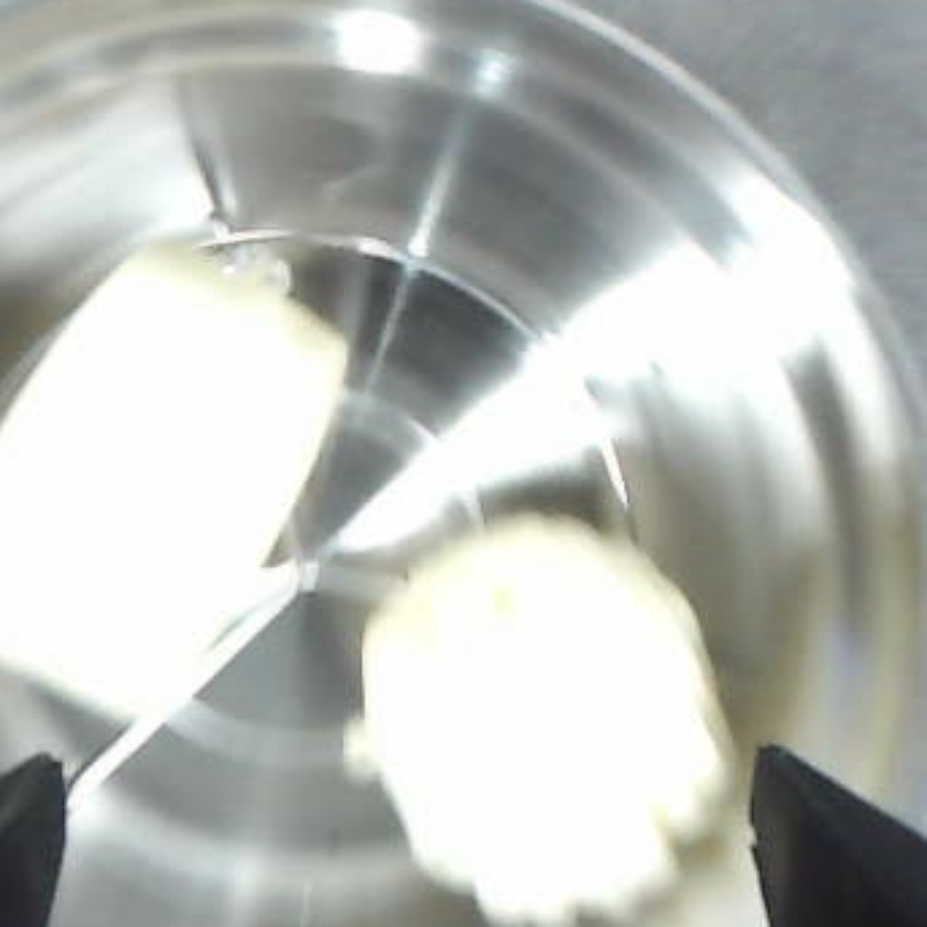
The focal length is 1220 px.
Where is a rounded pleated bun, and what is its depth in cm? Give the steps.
Position in the image: (552, 722)
Opposite edges: (441, 553), (652, 896)
Span in the image = √((652 − 441)² + (896 − 553)²) = 403 px
True span ≈ 5.5 cm
Distance from the camera = focal length × true span / span in the image = 1220 × 5.5 / 403 = 16.7 cm
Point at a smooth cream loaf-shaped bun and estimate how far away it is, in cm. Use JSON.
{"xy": [136, 482], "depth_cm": 15.3}
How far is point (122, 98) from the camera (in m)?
0.15
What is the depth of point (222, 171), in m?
0.17
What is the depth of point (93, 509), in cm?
15.4
